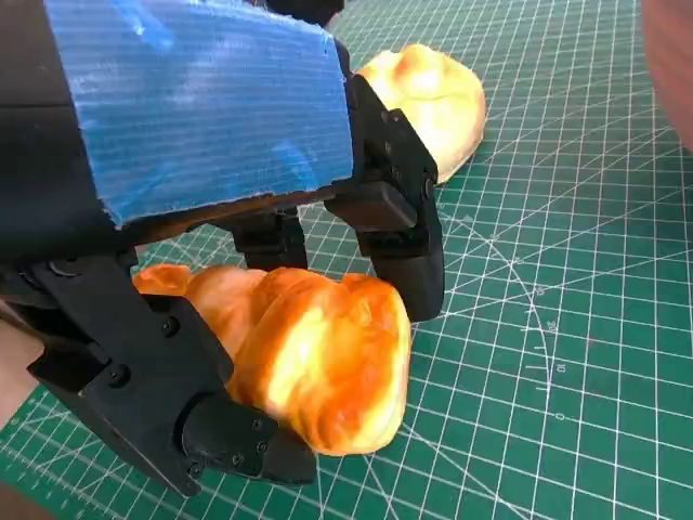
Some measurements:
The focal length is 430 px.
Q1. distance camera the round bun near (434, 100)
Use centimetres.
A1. 19.2 cm or so.

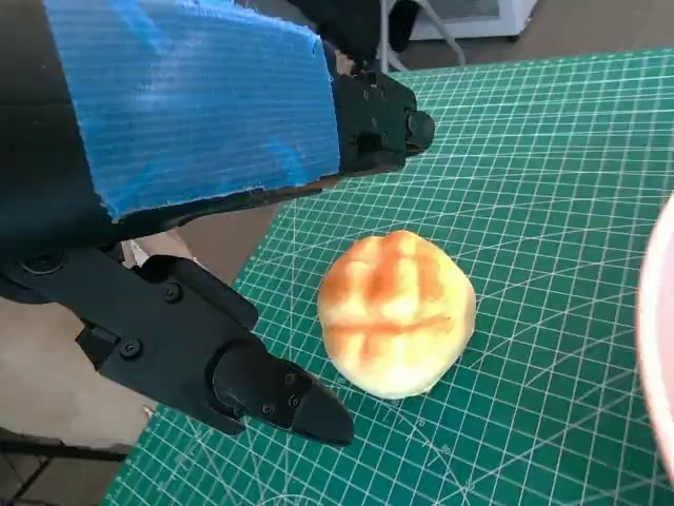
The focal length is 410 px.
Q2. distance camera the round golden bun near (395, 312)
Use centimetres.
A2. 18.0 cm or so.

